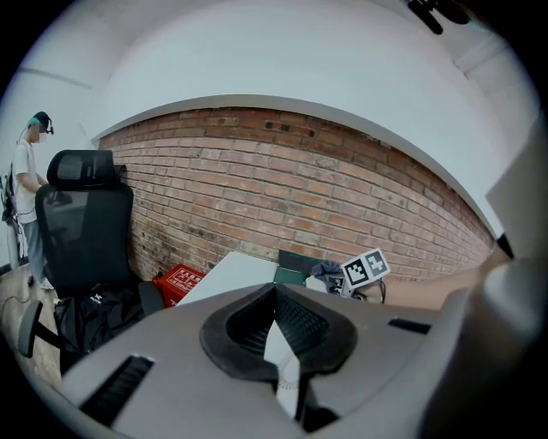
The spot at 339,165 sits 51 cm from the camera.
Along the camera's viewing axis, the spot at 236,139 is 55 cm out.
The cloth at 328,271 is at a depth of 38 cm.
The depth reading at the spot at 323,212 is 56 cm.
